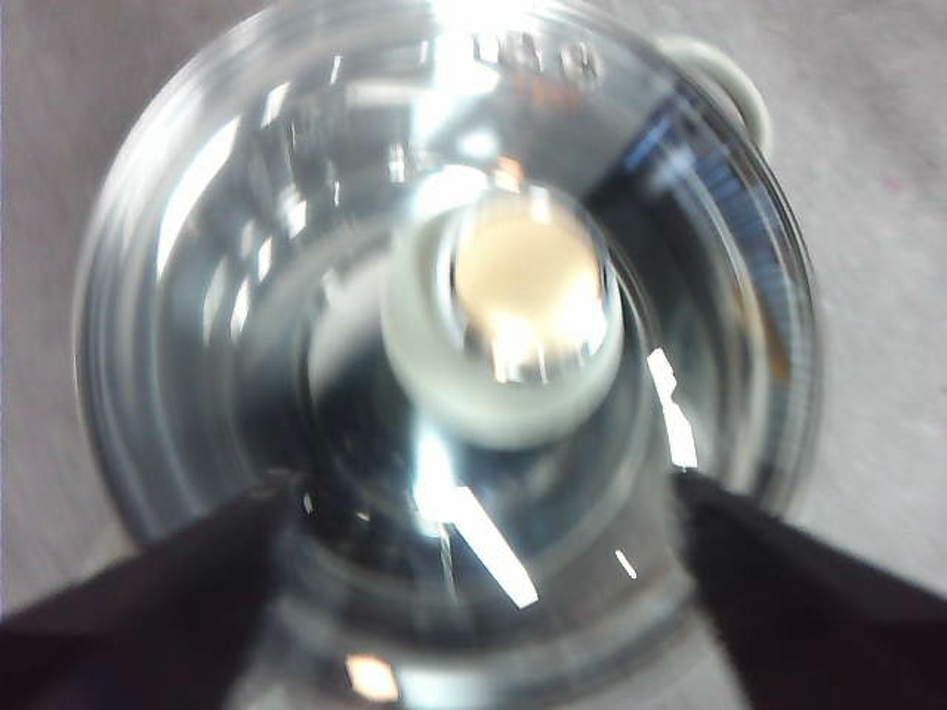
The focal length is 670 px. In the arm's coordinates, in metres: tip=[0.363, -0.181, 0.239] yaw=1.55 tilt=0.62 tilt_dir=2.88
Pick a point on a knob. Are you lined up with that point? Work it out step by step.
Knob: at (505, 317)
Where the gripper would land if it went straight down: (415, 520)
Gap right in the image ≈ 0.009 m
Gap up in the image ≈ 0.047 m
Image right, in the arm's axes = (cos(yaw), sin(yaw)) = (cos(1.55), sin(1.55)) = (0.021, 1.000)
Image up, in the arm's axes = (-sin(yaw), cos(yaw)) = (-1.000, 0.021)
Move = gap right × image right + gap up × image up = 0.009 × (0.021, 1.000) + 0.047 × (-1.000, 0.021) = (-0.047, 0.010) m
Goal = tip + move = (0.363, -0.181) + (-0.047, 0.010) = (0.316, -0.171) m
Distance to move = √((-0.047)² + 0.010²) = 0.048 m
Lined up (within 0.02 m)? 0.048 ≥ 0.02, so no
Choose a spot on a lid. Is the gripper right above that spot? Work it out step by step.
Lid: at (236, 296)
Where the gripper would land if it went straight down: (415, 520)
Gap right in the image ≈ -0.073 m
Gap up in the image ≈ 0.080 m
Image right, in the arm's axes = (cos(yaw), sin(yaw)) = (cos(1.55), sin(1.55)) = (0.021, 1.000)
Image up, in the arm's axes = (-sin(yaw), cos(yaw)) = (-1.000, 0.021)
Move = gap right × image right + gap up × image up = -0.073 × (0.021, 1.000) + 0.080 × (-1.000, 0.021) = (-0.082, -0.071) m
Goal = tip + move = (0.363, -0.181) + (-0.082, -0.071) = (0.281, -0.252) m
Distance to move = √((-0.082)² + (-0.071)²) = 0.108 m
Lined up (within 0.02 m)? 0.108 ≥ 0.02, so no
